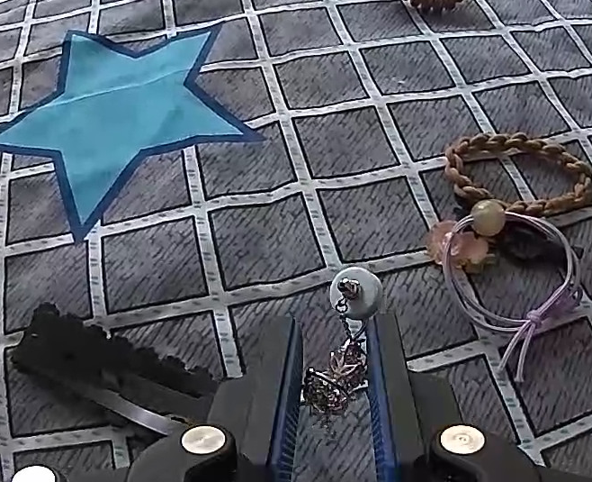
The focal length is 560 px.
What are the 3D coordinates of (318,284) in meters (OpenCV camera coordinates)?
(0.008, 0.015, 0.195)

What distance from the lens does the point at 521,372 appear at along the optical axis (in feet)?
0.570

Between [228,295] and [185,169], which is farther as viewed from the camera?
[185,169]

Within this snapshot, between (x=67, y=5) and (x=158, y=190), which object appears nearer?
(x=158, y=190)

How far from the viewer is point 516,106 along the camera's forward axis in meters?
0.240

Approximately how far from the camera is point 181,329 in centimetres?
18.8

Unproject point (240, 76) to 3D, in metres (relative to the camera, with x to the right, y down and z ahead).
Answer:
(-0.027, -0.077, 0.252)

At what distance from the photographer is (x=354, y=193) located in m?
0.216

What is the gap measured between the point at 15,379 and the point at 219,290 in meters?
0.083

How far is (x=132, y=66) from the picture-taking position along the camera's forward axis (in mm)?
259

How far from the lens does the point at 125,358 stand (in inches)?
7.03

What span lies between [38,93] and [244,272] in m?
0.150

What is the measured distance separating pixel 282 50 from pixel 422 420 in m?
0.213

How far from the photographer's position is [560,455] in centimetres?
16.0

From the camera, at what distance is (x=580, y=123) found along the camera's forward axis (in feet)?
0.768

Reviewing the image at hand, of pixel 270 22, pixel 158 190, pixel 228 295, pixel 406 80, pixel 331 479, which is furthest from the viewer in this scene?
pixel 270 22

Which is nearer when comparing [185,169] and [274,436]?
[274,436]

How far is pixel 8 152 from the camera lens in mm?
232

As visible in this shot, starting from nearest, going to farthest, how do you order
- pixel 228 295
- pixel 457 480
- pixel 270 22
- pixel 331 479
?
pixel 457 480, pixel 331 479, pixel 228 295, pixel 270 22

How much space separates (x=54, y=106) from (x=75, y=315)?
0.116 m

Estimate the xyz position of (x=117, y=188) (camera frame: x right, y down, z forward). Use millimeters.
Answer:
(-73, -20, 219)

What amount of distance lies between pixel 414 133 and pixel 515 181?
4.8cm
